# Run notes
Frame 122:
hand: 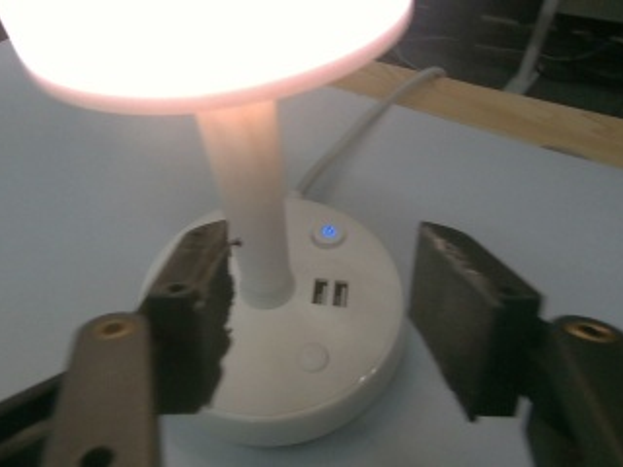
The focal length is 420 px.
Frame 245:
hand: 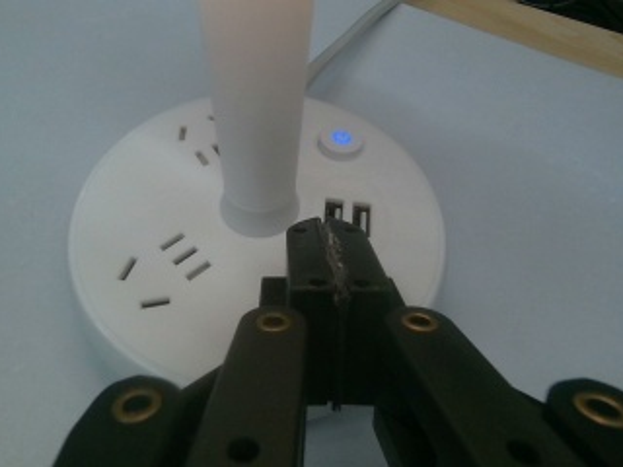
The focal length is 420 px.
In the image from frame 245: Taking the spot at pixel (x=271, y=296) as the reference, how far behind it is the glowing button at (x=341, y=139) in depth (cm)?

5.7

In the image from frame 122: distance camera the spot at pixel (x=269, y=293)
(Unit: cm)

17.2

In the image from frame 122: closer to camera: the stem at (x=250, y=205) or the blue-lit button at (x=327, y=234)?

stem

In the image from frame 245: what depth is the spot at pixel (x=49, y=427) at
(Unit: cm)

11.5

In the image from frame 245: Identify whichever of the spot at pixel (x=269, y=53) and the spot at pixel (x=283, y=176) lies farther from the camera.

spot at pixel (x=283, y=176)

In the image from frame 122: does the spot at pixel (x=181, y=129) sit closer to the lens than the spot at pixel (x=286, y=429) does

No

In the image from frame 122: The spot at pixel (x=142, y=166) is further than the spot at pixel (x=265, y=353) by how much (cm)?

12.7

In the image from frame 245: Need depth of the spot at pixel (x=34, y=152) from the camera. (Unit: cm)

17.3

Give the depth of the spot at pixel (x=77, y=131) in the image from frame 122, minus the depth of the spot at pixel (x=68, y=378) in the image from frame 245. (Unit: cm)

19.8

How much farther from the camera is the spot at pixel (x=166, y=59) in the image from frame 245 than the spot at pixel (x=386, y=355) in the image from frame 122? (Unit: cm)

5.4

